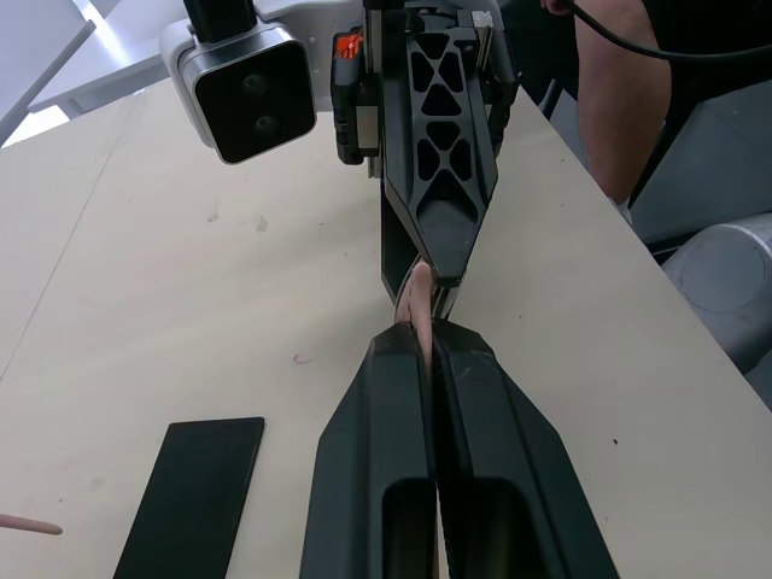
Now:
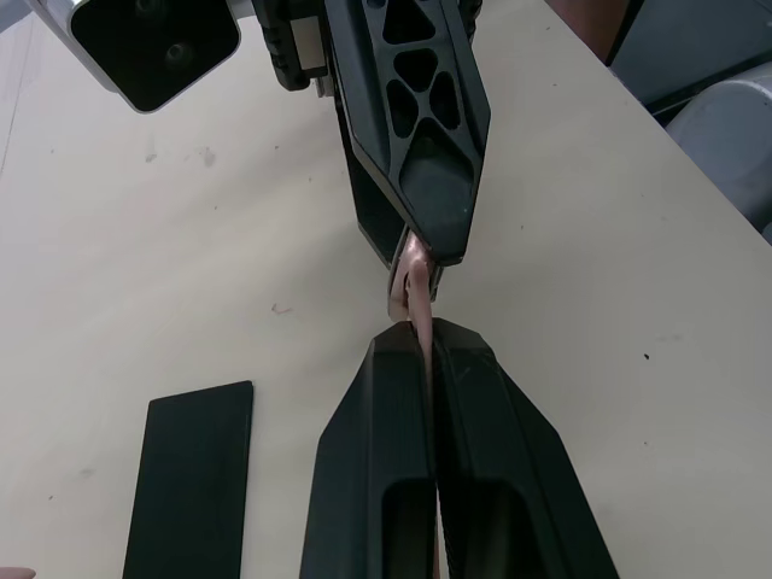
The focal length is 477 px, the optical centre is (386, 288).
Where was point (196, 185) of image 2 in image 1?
[246, 246]
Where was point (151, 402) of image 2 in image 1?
[171, 424]
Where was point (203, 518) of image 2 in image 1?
[197, 534]
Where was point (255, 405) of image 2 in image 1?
[263, 439]
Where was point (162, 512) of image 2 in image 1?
[161, 524]
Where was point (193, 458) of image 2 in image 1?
[199, 479]
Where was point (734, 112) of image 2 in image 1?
[727, 252]
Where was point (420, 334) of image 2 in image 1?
on the gripper
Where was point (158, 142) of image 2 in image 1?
[221, 207]
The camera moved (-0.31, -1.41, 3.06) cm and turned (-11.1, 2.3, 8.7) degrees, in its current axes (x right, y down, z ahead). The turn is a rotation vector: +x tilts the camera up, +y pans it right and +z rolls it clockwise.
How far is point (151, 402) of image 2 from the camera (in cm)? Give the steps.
Match in image 1: (171, 424)
Lens distortion: small
Without the rotation = (171, 424) rotated by (11.1, -2.3, -8.7) degrees = (173, 361)
Parallax in y = 361 - 402 = -41 px
Pixels from centre = 361 - 288 = 73 px
Depth = (focal length * move down - pixels from centre * move ahead) / parallax = (477 * (-1.41) - 73 * 3.06) / (-41) = (-672.57 - 223.38) / (-41) = -895.95 / (-41) = 21.9 cm
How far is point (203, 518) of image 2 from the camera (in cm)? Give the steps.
Match in image 1: (197, 534)
Lens distortion: small
Without the rotation = (197, 534) rotated by (11.1, -2.3, -8.7) degrees = (221, 454)
Parallax in y = 454 - 518 = -64 px
Pixels from centre = 454 - 288 = 166 px
Depth = (focal length * move down - pixels from centre * move ahead) / parallax = (477 * (-1.41) - 166 * 3.06) / (-64) = (-672.57 - 507.96) / (-64) = -1180.53 / (-64) = 18.4 cm
